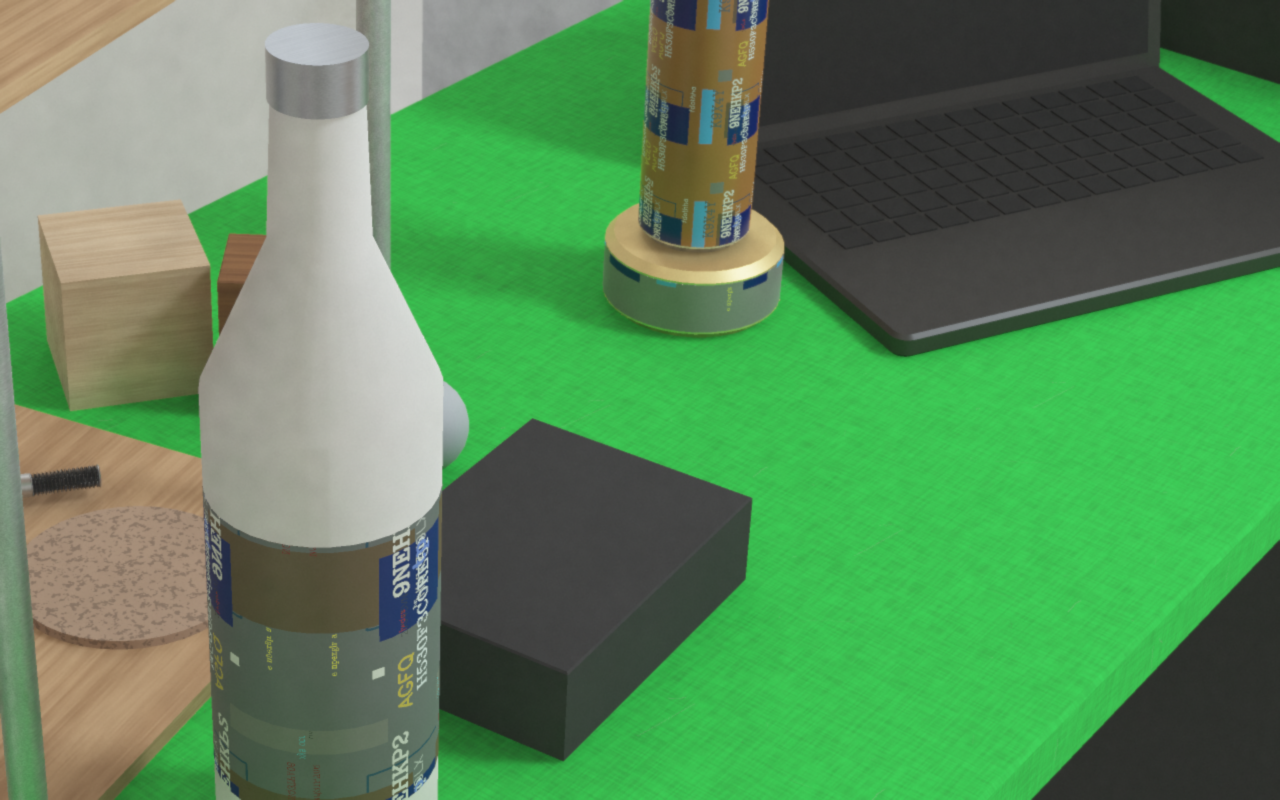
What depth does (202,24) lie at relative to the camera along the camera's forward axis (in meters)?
1.779

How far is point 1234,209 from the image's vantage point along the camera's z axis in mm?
1347

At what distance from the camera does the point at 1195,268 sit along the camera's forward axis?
129.1 centimetres

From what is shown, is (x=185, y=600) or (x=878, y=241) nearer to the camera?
(x=185, y=600)

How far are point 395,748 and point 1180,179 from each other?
66.7cm

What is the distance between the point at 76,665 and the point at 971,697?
339mm

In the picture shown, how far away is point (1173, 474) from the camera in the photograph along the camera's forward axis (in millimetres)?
1151

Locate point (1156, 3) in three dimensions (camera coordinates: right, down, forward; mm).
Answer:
(291, -224, 1485)

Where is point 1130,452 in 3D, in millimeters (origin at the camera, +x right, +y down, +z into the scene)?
(217, 23, 1165)

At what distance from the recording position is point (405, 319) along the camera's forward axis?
807 mm

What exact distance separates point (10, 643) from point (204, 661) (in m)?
0.163

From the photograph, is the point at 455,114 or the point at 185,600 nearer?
the point at 185,600

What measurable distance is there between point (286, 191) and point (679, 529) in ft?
0.974

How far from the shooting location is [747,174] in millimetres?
1217

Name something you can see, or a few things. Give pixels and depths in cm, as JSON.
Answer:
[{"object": "can", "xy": [692, 280], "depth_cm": 121.2}, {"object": "laptop", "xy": [999, 164], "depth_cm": 137.6}]

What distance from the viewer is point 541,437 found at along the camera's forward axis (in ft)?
3.522

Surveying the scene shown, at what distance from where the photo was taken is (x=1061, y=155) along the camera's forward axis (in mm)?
1389
